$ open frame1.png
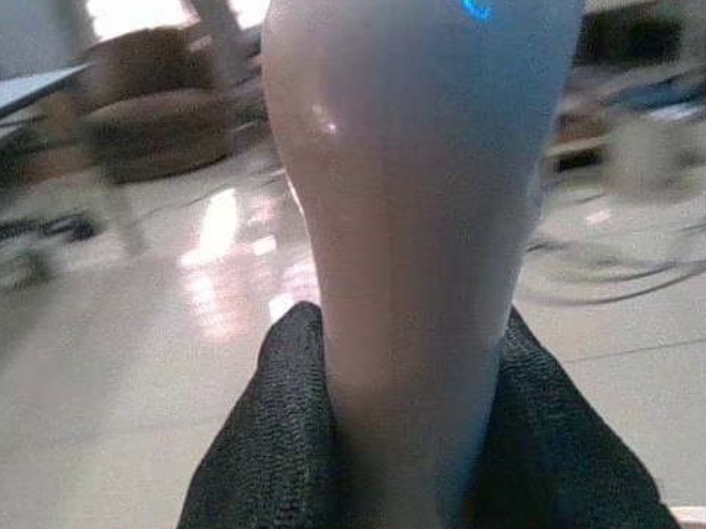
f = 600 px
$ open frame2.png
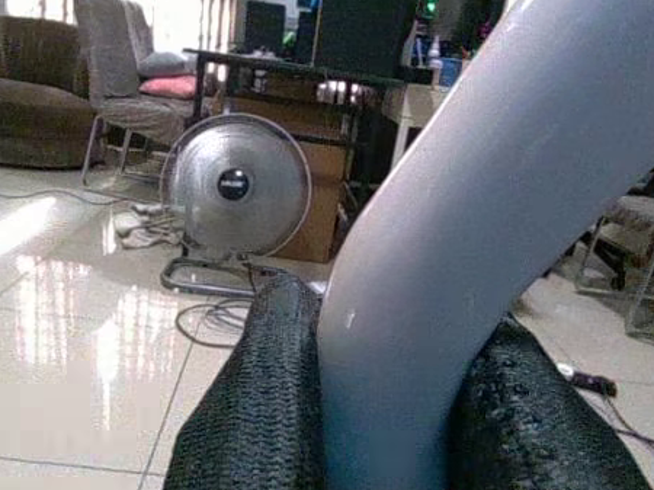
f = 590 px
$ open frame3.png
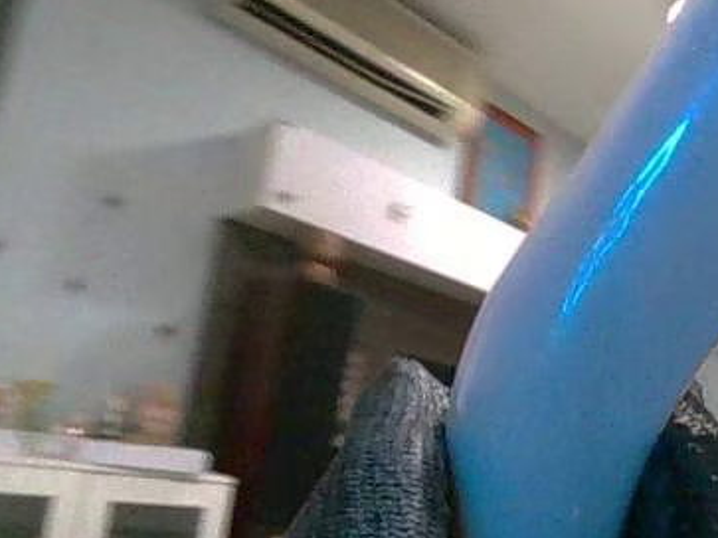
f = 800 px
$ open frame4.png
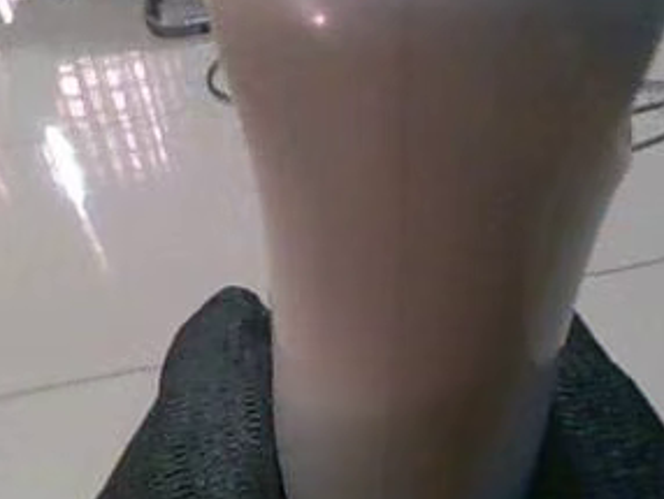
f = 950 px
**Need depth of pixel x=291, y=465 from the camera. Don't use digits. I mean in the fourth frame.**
Seven centimetres.

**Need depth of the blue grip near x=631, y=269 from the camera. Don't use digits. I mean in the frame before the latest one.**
Seven centimetres.

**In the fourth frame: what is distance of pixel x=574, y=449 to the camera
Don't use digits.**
Seven centimetres.

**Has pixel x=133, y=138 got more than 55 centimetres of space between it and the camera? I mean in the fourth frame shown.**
Yes.

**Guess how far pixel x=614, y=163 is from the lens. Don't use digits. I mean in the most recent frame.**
Seven centimetres.

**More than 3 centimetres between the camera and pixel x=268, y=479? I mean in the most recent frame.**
Yes.

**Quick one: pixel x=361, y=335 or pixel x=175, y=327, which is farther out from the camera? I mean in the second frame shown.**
Pixel x=175, y=327.

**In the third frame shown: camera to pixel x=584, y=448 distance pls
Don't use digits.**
Seven centimetres.

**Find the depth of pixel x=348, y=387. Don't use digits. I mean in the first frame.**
Six centimetres.

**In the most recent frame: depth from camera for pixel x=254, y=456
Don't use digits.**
Six centimetres.

